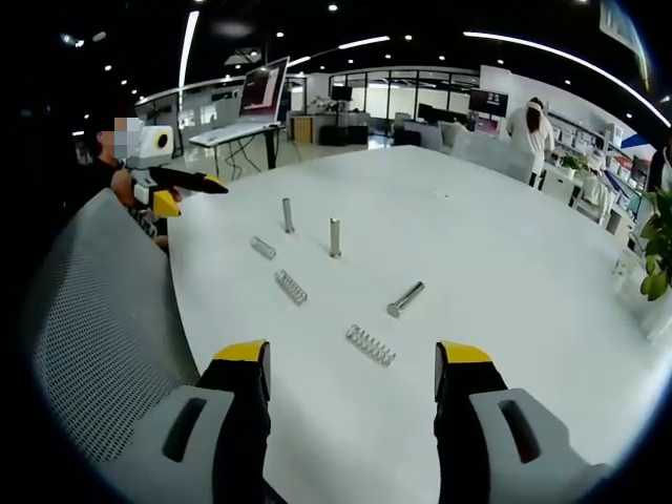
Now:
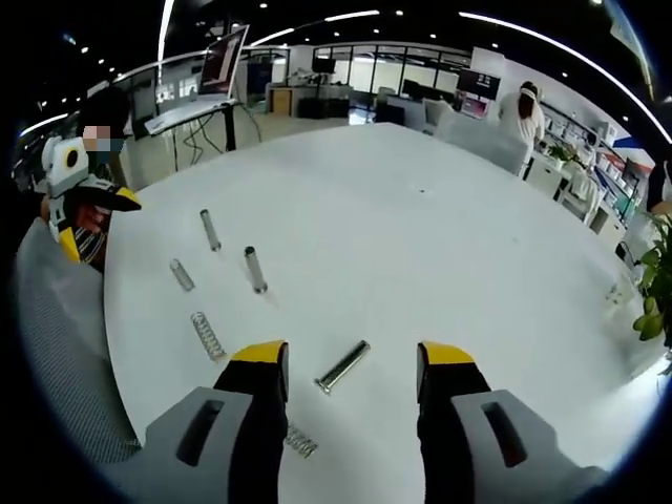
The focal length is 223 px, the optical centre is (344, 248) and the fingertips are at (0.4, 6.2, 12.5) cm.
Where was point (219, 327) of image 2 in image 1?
[302, 280]
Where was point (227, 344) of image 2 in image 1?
[310, 291]
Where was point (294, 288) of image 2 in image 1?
[360, 255]
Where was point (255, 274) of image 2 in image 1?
[334, 242]
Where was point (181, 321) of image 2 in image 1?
[264, 279]
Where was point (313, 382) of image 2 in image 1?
[386, 310]
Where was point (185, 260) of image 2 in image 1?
[264, 238]
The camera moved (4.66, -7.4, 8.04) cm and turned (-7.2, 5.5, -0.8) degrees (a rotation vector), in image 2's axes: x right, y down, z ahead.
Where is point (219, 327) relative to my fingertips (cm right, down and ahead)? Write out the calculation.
Same point in image 1: (302, 280)
Lens distortion: too large to triangulate
Estimated depth ≈ 18.7 cm
Right of the camera ≈ -12.4 cm
Down from the camera ≈ 7.8 cm
From the fingertips = (right, down, depth) - fingertips = (-12.4, 7.8, 18.7) - (0.4, 6.2, 12.5) = (-12.8, 1.6, 6.2) cm
Between the fingers? no
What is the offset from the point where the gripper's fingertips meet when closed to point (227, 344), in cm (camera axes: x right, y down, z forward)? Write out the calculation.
Same point in image 1: (310, 291)
Lens distortion: too large to triangulate
Estimated depth ≈ 17.5 cm
Right of the camera ≈ -11.0 cm
Down from the camera ≈ 9.1 cm
From the fingertips = (right, down, depth) - fingertips = (-11.0, 9.1, 17.5) - (0.4, 6.2, 12.5) = (-11.4, 2.9, 5.0) cm
Between the fingers? no
